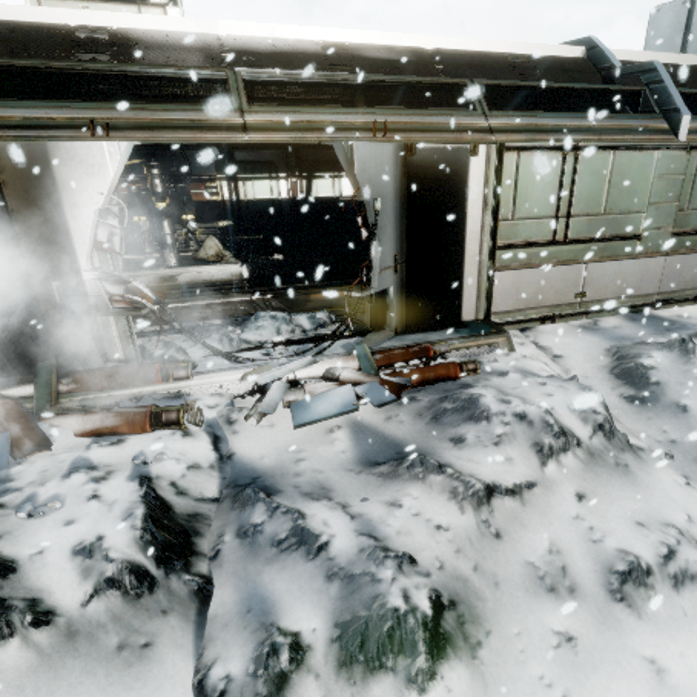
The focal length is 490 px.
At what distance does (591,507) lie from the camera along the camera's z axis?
4.49 metres

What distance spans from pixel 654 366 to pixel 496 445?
11.5 ft

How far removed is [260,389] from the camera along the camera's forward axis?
6677 millimetres

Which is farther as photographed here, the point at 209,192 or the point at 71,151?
the point at 209,192

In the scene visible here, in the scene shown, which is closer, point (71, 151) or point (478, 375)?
point (71, 151)

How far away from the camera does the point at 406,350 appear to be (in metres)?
7.03

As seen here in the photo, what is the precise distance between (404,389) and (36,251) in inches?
177

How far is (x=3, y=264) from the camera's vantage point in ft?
21.1

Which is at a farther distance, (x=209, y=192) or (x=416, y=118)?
(x=209, y=192)

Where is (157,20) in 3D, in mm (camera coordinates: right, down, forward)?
(-2910, -5048, 8493)

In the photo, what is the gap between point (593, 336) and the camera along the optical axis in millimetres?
7979

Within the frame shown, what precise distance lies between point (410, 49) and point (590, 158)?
12.6 feet

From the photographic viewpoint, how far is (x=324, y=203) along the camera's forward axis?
15.2m

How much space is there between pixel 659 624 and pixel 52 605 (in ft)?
15.3

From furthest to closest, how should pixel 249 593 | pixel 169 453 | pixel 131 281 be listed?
pixel 131 281, pixel 169 453, pixel 249 593

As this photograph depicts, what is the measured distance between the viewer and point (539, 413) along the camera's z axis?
5040 millimetres

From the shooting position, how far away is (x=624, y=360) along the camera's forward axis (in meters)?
7.03

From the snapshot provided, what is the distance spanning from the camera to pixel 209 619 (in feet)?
12.4

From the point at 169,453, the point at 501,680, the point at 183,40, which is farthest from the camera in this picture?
the point at 183,40

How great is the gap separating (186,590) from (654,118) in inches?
392

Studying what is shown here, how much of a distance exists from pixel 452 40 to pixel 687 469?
8567 millimetres

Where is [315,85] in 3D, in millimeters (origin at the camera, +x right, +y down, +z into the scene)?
(-635, -5609, 11266)

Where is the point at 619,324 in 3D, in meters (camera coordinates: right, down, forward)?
(4.90, -0.41, 8.46)
